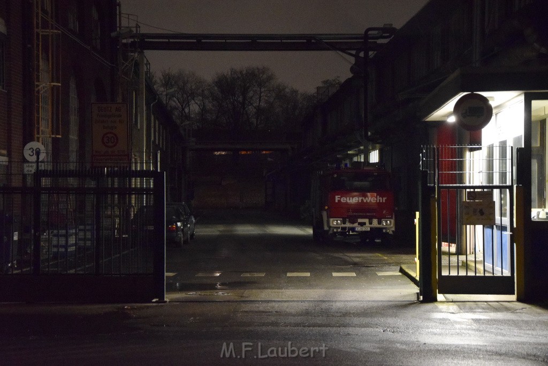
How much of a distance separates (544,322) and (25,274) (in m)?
8.14

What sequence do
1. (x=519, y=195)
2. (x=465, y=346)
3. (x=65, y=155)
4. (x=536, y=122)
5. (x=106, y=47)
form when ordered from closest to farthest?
1. (x=465, y=346)
2. (x=519, y=195)
3. (x=536, y=122)
4. (x=65, y=155)
5. (x=106, y=47)

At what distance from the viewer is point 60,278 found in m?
11.4

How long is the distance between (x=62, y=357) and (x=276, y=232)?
25.8 meters

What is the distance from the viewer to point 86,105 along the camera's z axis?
1202 inches

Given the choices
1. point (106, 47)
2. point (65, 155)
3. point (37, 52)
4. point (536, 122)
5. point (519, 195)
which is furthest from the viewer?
point (106, 47)

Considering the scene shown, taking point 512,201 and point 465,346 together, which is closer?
point 465,346

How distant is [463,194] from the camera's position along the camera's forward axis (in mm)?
18234

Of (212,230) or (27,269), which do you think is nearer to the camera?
(27,269)

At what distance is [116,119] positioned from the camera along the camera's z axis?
1798cm

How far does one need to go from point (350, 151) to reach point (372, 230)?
15028 mm

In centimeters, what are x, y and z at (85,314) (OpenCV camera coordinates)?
(-282, 197, 1027)

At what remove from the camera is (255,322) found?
9.49m

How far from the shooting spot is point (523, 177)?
36.6 feet

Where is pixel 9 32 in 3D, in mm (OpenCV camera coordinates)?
(-8156, -4627, 21109)

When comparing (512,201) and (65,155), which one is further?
(65,155)

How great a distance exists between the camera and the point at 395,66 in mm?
34406

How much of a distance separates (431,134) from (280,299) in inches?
500

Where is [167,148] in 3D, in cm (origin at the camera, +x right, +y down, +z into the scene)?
(-936, -305, 5994)

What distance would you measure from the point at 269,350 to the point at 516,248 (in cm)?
538

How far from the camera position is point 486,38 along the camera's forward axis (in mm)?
18562

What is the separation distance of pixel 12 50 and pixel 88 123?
32.3 ft

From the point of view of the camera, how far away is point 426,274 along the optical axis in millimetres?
11148
